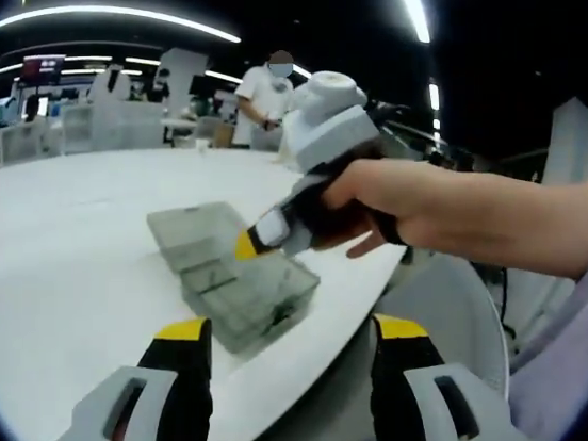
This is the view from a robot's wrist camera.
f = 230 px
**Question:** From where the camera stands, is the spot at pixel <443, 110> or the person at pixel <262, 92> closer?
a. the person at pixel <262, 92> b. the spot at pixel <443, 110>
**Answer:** a.

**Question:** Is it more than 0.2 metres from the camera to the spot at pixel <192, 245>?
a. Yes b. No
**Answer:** a.

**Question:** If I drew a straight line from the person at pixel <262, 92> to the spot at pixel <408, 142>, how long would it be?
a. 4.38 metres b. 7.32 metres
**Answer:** a.

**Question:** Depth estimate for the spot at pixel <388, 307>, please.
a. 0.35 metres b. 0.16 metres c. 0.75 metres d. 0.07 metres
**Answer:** a.

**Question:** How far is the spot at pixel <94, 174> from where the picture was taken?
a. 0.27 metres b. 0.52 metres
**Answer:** b.

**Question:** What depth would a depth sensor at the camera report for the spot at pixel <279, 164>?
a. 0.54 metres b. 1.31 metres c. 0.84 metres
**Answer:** b.

